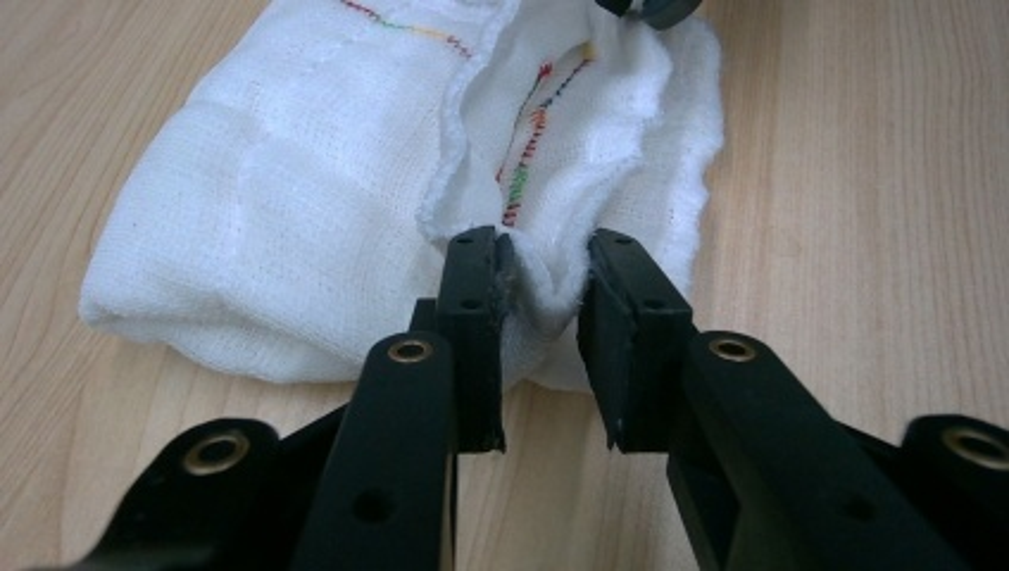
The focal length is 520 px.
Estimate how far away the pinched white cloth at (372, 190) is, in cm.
11.8
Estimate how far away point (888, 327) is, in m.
0.124
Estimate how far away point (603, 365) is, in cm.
8.8
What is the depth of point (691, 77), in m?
0.145
